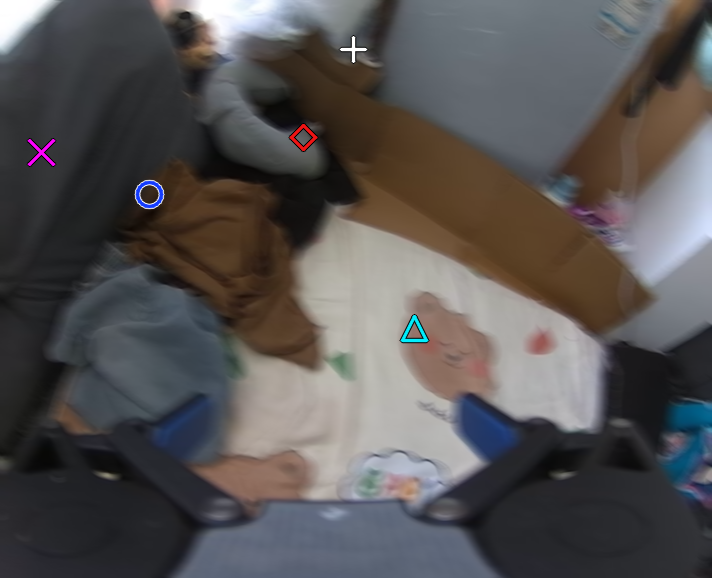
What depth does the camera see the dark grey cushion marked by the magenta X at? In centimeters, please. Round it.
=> ~33 cm.
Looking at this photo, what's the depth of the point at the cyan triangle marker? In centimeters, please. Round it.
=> ~68 cm.
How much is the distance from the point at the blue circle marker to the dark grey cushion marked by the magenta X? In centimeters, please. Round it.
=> ~20 cm.
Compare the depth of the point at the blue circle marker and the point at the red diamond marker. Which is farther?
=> The point at the red diamond marker.
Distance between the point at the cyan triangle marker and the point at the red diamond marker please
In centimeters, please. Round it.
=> ~42 cm.
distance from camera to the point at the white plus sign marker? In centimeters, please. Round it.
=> ~60 cm.
